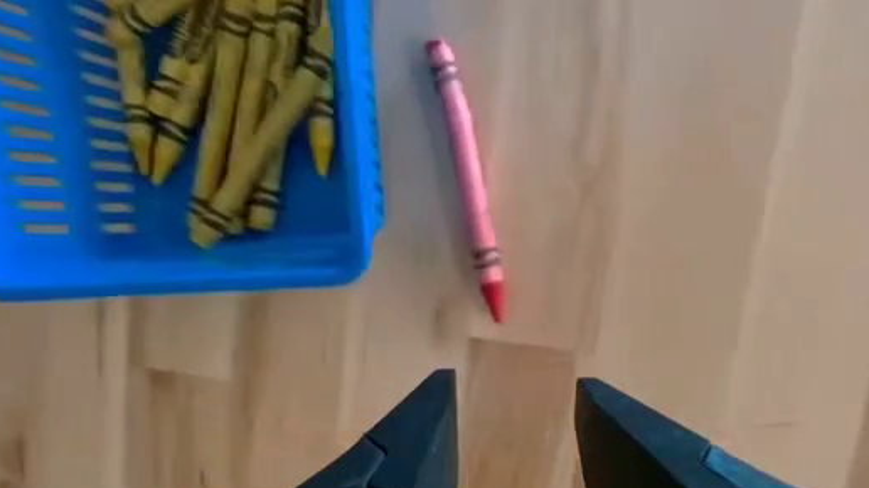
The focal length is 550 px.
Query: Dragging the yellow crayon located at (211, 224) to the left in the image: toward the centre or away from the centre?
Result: Away from the centre
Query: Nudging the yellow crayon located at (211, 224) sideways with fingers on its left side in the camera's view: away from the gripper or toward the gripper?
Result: Toward the gripper
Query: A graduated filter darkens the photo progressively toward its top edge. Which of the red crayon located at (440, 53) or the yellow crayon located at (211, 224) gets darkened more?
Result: The red crayon
